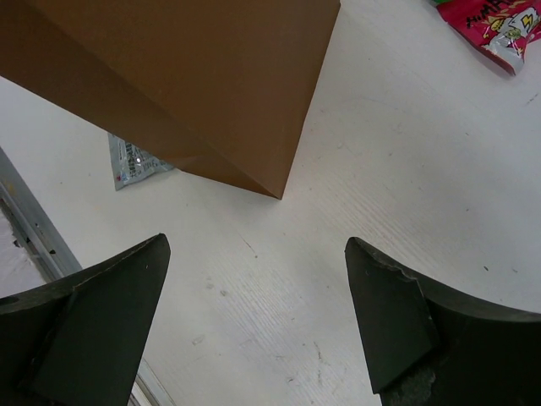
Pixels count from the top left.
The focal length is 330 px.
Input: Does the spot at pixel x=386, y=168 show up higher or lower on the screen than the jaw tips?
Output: Higher.
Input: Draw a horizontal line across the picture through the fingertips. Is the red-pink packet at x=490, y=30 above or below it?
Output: Above.
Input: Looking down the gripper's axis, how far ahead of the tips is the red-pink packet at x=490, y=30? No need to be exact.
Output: 9 inches.
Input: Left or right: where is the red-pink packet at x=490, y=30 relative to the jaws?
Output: Right.
